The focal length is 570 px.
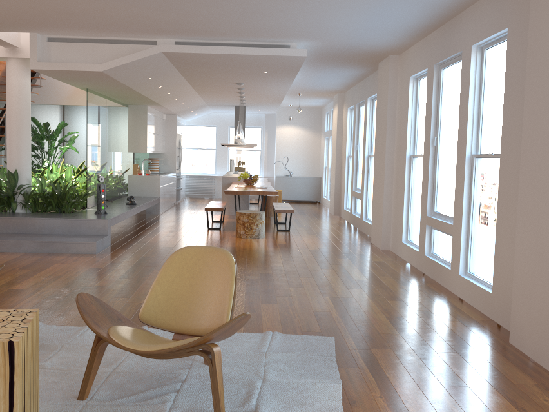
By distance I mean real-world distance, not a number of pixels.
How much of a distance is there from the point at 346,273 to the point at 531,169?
290 centimetres

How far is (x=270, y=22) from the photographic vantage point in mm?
6109

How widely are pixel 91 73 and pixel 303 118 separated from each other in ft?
32.3

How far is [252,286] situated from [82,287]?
63.3 inches

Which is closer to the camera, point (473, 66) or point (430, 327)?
point (430, 327)

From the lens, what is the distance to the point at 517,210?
4290mm

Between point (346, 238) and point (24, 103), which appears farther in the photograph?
point (346, 238)

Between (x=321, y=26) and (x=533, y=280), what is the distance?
3.69m

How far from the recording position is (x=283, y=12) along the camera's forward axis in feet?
18.7

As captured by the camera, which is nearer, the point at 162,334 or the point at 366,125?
the point at 162,334

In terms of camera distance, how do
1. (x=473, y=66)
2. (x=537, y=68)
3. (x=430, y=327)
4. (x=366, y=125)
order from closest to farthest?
(x=537, y=68)
(x=430, y=327)
(x=473, y=66)
(x=366, y=125)

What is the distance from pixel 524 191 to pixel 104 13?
4429mm

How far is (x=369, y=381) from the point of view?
3.30 meters

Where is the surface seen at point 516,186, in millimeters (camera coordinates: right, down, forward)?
(1813, -145, 4312)

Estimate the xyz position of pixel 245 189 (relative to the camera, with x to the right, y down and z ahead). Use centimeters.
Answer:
(-51, -29, 984)

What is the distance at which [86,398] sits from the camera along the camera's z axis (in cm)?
290

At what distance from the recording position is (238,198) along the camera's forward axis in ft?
40.3

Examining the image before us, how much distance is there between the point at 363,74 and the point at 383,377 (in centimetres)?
718

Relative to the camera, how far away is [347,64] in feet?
28.5

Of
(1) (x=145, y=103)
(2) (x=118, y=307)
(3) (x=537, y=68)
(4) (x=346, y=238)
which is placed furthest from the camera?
(1) (x=145, y=103)

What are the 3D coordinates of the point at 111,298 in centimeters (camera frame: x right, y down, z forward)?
(-142, 81, 497)

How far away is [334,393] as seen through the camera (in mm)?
3096

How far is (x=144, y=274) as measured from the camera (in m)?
6.01
